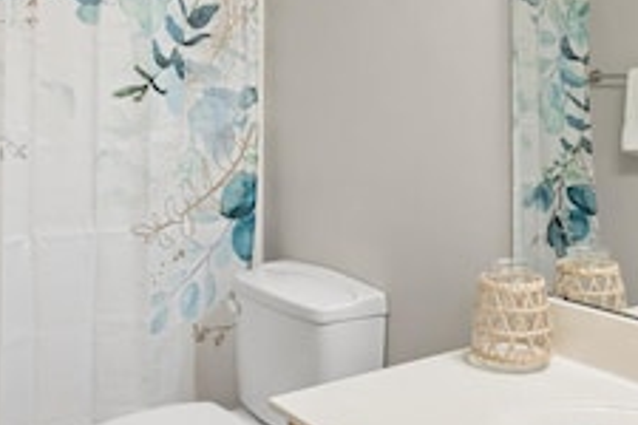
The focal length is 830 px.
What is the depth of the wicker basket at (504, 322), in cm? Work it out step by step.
Edges: (508, 259), (508, 373)
Real size ≈ 19.3 cm
Apparent size = 373 - 259 = 114 px
Distance = focal length * real size / apparent size = 830 * 19.3 / 114 = 140.5 cm
